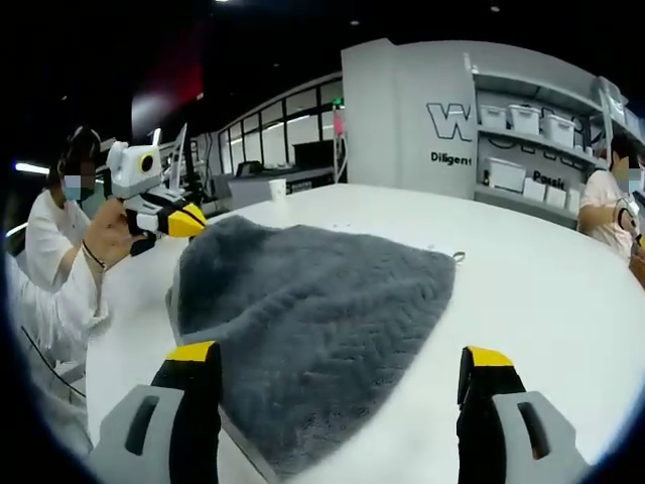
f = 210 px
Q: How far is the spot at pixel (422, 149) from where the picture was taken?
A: about 2.20 metres
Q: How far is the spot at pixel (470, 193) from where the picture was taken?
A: about 2.04 metres
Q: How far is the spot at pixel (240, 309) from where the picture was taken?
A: about 0.23 metres
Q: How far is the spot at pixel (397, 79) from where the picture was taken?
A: about 1.91 metres
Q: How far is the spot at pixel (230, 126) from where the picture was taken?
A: about 4.97 metres
